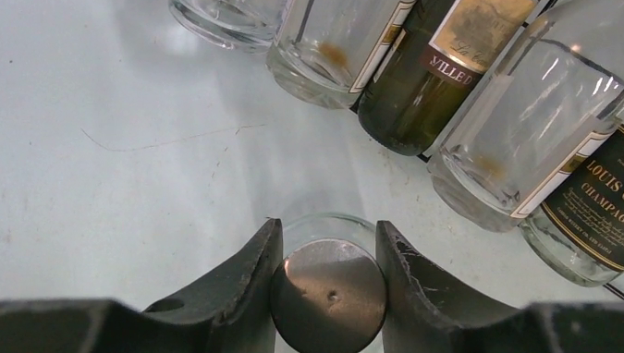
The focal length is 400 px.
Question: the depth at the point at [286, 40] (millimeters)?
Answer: 317 mm

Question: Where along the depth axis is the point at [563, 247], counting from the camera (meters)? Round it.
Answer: 0.28 m

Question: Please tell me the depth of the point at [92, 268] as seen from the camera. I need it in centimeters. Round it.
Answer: 33 cm

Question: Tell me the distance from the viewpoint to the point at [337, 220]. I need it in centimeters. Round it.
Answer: 35 cm

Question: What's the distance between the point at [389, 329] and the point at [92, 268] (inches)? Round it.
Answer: 12 in

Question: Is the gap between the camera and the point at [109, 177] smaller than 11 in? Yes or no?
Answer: no

